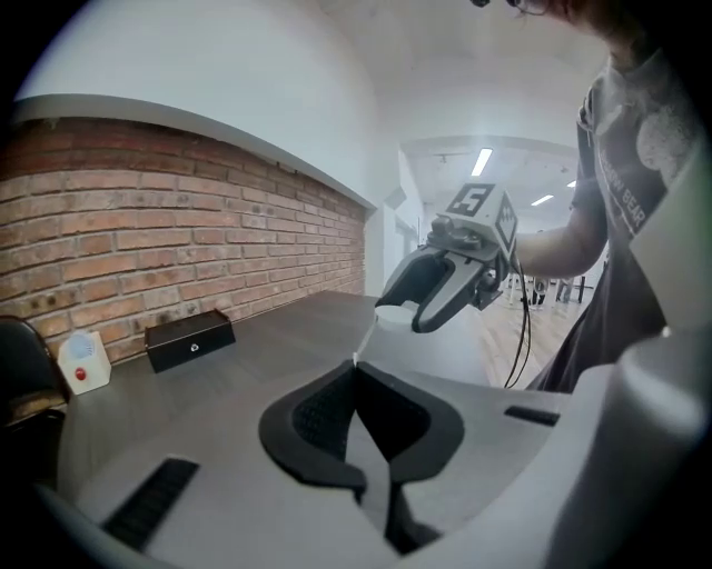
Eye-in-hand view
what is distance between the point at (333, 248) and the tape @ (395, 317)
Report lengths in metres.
Roughly 1.051 meters

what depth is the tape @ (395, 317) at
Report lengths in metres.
Roughly 0.166 meters

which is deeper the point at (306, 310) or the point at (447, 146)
The point at (447, 146)

